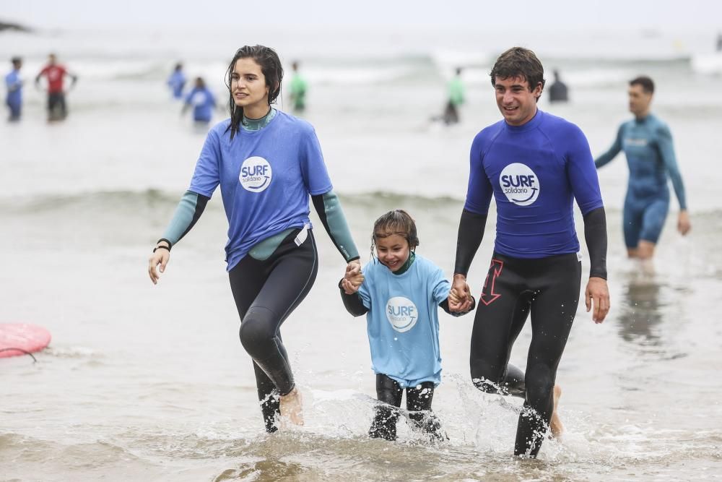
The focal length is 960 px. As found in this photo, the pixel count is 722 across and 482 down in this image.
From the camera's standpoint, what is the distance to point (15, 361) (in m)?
6.50

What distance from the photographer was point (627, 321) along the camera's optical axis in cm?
802

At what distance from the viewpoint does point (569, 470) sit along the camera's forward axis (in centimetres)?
445

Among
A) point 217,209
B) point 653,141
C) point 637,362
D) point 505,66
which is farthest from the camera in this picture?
point 217,209

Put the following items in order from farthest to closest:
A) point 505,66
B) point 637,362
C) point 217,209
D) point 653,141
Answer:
point 217,209 → point 653,141 → point 637,362 → point 505,66

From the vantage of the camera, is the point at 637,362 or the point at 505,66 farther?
the point at 637,362

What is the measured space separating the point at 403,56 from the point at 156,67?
54.7 ft

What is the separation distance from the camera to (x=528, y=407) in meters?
4.39

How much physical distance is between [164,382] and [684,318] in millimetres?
4456

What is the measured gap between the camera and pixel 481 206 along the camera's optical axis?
458 centimetres

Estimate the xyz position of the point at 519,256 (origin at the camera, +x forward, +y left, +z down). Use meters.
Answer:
(4.43, -0.73, 0.07)

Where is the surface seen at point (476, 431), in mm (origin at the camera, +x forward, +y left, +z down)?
(5008, -603, 998)

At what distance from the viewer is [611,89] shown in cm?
4481

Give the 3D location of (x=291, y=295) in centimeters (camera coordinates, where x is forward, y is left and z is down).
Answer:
(448, 33, 26)

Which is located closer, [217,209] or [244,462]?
[244,462]

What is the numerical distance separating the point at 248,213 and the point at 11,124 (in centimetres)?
2601

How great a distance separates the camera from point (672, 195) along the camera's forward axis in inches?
619

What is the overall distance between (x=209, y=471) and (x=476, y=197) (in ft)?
5.90

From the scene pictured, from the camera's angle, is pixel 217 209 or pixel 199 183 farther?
pixel 217 209

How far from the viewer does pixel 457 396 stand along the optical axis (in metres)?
6.07

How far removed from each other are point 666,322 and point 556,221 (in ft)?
13.2

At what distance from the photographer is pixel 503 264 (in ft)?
14.8

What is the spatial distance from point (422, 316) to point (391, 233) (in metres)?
0.44
